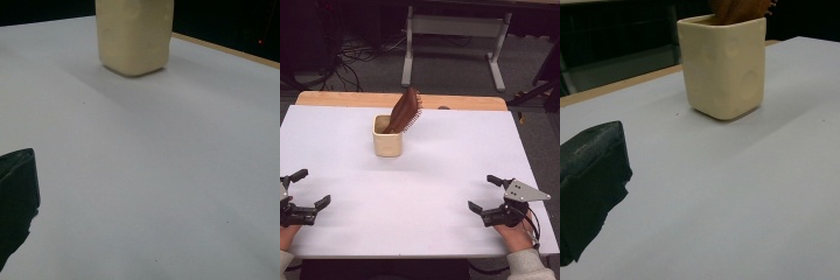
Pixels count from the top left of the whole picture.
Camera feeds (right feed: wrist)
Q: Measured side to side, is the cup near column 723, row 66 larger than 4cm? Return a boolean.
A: True
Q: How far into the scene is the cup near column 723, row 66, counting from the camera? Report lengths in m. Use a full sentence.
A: The camera is separated from the cup near column 723, row 66 by 0.267m.
